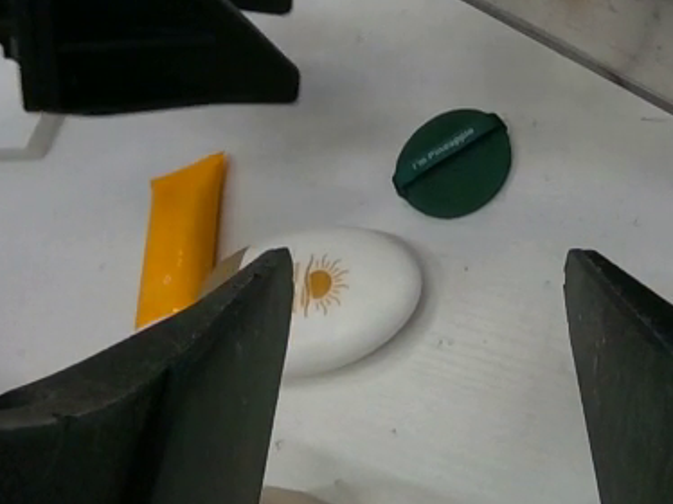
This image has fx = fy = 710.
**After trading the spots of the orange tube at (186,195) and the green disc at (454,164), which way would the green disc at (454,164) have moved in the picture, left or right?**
left

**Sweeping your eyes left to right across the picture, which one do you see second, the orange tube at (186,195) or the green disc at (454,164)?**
the green disc

